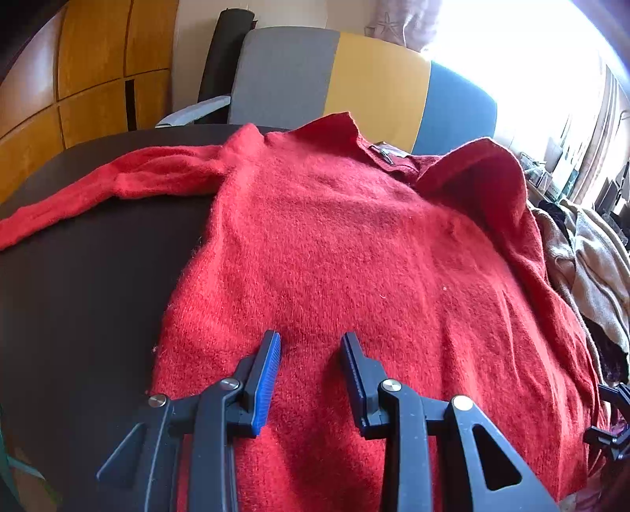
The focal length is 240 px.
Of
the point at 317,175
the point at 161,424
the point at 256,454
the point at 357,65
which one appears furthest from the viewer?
the point at 357,65

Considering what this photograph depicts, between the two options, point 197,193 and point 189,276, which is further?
point 197,193

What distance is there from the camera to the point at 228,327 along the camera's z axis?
118 mm

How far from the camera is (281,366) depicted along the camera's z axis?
11.4 cm

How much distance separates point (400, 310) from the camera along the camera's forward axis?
0.453 ft

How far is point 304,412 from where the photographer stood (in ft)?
0.326

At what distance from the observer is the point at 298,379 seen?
110mm

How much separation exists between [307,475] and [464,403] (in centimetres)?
7.4

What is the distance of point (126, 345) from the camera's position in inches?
4.09

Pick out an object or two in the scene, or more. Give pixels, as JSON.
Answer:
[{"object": "dark table", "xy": [86, 284]}]

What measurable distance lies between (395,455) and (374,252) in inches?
5.44

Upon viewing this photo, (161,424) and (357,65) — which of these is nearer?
(161,424)

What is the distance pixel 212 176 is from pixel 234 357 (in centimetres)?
16.4

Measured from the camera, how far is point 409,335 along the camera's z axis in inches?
5.04

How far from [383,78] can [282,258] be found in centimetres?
99.2

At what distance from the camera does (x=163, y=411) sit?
0.059 m

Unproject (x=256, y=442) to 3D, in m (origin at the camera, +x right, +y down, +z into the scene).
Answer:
(-0.024, 0.075, 0.083)

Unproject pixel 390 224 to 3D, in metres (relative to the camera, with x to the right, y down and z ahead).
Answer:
(0.066, -0.038, 0.192)
